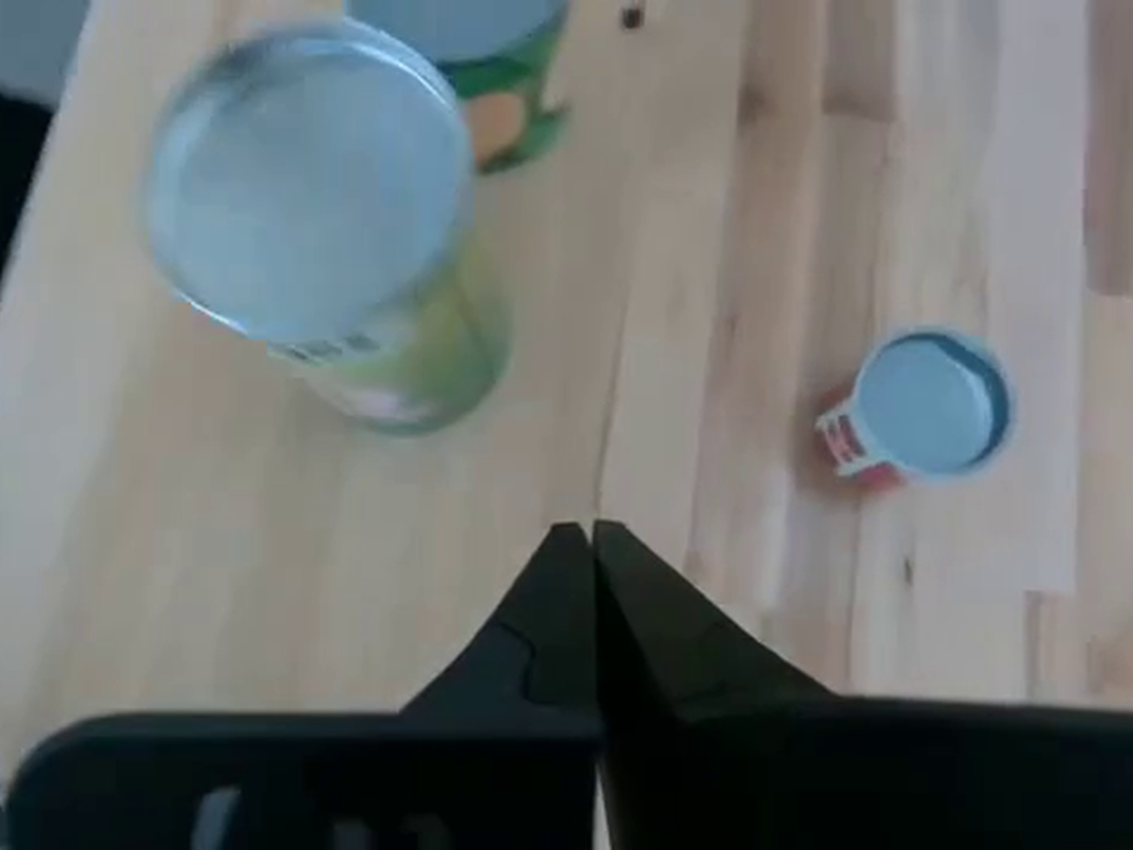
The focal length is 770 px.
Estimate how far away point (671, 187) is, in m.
0.405
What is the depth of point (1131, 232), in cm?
37.6
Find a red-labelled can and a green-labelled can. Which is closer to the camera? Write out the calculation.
Red-labelled can: pixel (914, 423), depth ≈ 31.4 cm
Green-labelled can: pixel (312, 149), depth ≈ 15.4 cm
Comparison: 15.4 < 31.4
Closer to the camera: green-labelled can
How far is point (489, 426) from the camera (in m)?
0.228
